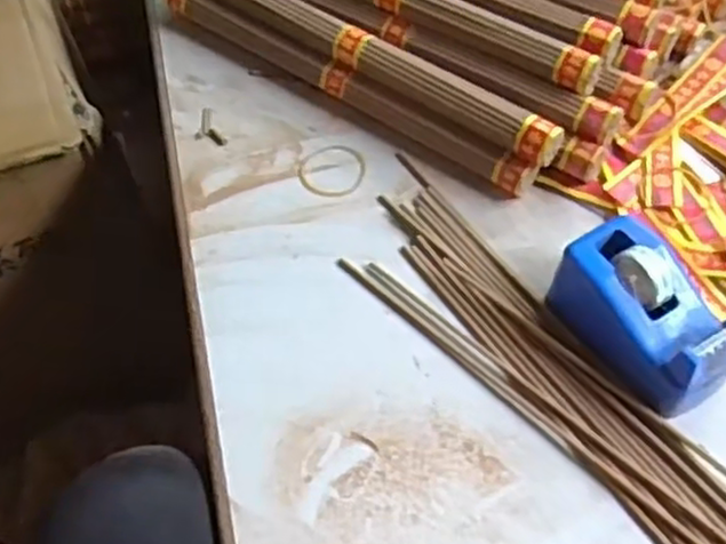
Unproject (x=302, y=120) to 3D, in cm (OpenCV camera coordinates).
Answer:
(-4.3, -10.7, 57.7)

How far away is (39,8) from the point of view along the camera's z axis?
0.74m

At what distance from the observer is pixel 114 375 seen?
2.819 ft

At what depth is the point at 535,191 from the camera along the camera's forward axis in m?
0.54

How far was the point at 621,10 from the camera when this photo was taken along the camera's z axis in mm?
538

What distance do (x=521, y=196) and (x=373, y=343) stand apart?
144mm

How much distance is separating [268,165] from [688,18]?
1.059 feet

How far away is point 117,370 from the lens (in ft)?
2.82

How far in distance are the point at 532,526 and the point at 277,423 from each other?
0.14 metres

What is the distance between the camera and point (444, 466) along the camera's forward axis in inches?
17.14

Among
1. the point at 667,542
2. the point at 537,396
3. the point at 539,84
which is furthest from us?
the point at 539,84

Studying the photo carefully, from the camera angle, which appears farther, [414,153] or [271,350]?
[414,153]

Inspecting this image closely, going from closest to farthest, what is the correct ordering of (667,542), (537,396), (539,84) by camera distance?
1. (667,542)
2. (537,396)
3. (539,84)

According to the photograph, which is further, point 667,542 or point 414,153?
point 414,153

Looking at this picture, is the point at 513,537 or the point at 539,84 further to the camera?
the point at 539,84

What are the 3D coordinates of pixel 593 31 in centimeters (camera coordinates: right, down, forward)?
(14.8, -15.4, 52.5)

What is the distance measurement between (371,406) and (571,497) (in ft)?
0.37

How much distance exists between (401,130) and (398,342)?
16.2 cm

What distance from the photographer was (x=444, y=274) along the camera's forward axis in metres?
0.50

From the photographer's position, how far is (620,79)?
529 millimetres

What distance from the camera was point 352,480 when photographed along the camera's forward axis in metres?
0.43

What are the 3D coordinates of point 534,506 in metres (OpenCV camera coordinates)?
(0.087, 0.119, 0.420)

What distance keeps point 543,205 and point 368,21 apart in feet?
0.59
